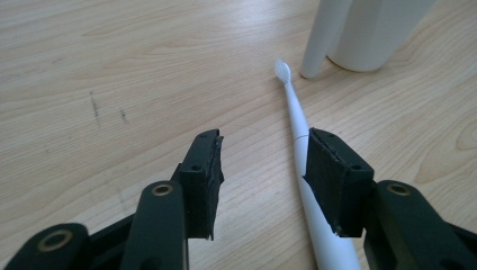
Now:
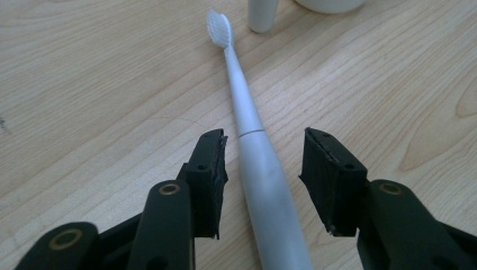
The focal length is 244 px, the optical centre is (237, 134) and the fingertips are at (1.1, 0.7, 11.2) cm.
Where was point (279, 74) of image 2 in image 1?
[321, 106]
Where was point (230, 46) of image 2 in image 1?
[289, 82]
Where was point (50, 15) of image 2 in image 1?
[164, 54]
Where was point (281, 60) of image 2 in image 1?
[322, 97]
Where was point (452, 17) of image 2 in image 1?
[446, 82]
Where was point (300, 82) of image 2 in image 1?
[336, 113]
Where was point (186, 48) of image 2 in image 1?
[255, 83]
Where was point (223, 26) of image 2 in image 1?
[285, 70]
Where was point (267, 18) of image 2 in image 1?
[313, 69]
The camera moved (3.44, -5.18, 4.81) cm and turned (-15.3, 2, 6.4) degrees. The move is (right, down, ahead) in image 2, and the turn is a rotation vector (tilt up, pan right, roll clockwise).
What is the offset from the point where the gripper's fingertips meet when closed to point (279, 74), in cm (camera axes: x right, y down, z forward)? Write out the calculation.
Match in image 1: (321, 106)
Lens distortion: small
With the camera's turn undone = (321, 106) rotated by (15.3, -2, -6.4) degrees = (310, 27)
Shift in y = 27 - 74 = -47 px
Pixels from centre = 27 - 134 = -107 px
Depth = (focal length * move down - pixels from centre * move ahead) / shift = (244 * (-5.18) - (-107) * 4.81) / (-47) = (-1263.92 - (-514.67)) / (-47) = -749.25 / (-47) = 15.9 cm
Right of the camera = (x - centre x) * depth / focal length = (279 - 237) * 15.9 / 244 = 2.7 cm
Down from the camera = (y - centre y) * depth / focal length = (74 - 134) * 15.9 / 244 = -3.9 cm
From the fingertips = (right, down, depth) - fingertips = (2.7, -3.9, 15.9) - (1.1, 0.7, 11.2) = (1.6, -4.6, 4.7) cm
Would the fingertips close on that exact spot? no
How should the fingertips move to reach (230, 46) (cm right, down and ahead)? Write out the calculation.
Match in image 1: (289, 82)
Lens distortion: small
With the camera's turn undone = (289, 82) rotated by (15.3, -2, -6.4) degrees = (274, 3)
Shift in x = 274 - 230 = 44 px
Pixels from centre = 274 - 237 = 37 px
Depth = (focal length * move right - pixels from centre * move ahead) / shift = (244 * 3.44 - 37 * 4.81) / 44 = (839.36 - 177.97) / 44 = 661.39 / 44 = 15.0 cm
Right of the camera = (x - centre x) * depth / focal length = (230 - 237) * 15.0 / 244 = -0.4 cm
Down from the camera = (y - centre y) * depth / focal length = (46 - 134) * 15.0 / 244 = -5.4 cm
From the fingertips = (right, down, depth) - fingertips = (-0.4, -5.4, 15.0) - (1.1, 0.7, 11.2) = (-1.5, -6.1, 3.8) cm
Would the fingertips close on that exact spot? no
